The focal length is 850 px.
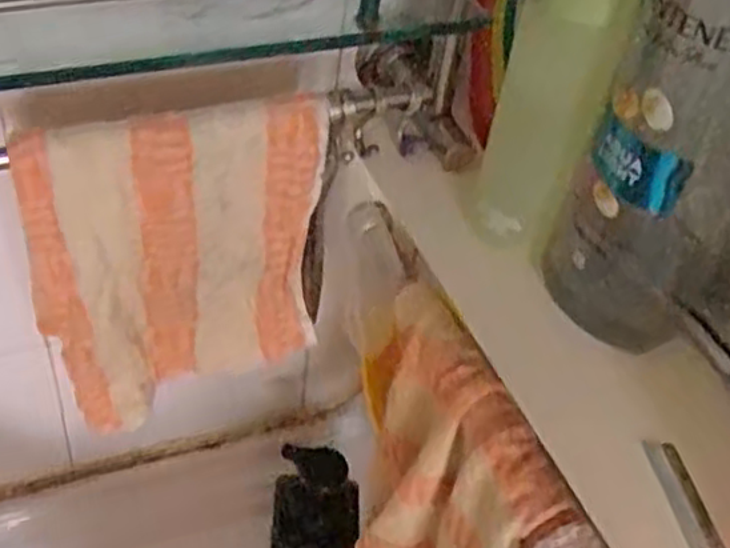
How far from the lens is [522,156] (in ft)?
1.286

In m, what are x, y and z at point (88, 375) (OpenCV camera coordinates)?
(-0.156, 0.057, 0.473)

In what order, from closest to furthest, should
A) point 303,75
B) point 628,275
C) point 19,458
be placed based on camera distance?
point 628,275 → point 303,75 → point 19,458

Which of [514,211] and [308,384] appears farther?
[308,384]

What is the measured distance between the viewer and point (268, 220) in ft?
1.508

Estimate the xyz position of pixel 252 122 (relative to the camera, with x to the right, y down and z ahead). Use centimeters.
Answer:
(-5.6, -7.6, 41.5)

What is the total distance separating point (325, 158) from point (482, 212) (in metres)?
0.089

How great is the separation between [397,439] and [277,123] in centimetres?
19.9

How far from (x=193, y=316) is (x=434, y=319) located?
0.445 ft

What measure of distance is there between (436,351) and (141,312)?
0.533 ft

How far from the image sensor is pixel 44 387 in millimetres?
594

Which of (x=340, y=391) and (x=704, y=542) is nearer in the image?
(x=704, y=542)

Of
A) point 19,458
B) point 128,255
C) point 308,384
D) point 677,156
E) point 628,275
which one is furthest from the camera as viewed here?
point 308,384

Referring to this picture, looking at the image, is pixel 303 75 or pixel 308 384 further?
pixel 308 384

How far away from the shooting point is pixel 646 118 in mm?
321

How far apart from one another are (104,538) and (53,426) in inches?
4.72

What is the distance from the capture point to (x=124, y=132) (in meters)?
0.389

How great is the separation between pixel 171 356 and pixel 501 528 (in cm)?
21.3

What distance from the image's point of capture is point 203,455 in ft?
2.345

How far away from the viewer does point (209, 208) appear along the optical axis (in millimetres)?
445

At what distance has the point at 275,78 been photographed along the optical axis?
48.1 centimetres

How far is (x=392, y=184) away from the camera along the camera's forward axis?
1.712 ft

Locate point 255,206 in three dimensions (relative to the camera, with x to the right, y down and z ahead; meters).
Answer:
(-0.059, -0.036, 0.451)
